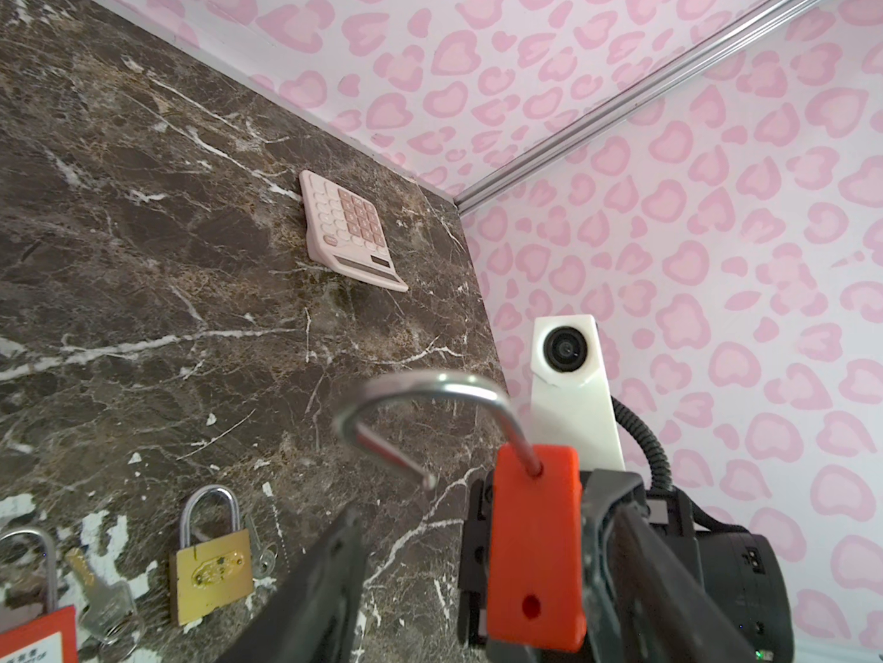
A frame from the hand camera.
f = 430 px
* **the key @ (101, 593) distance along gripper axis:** 0.084 m
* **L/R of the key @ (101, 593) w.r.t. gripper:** Left
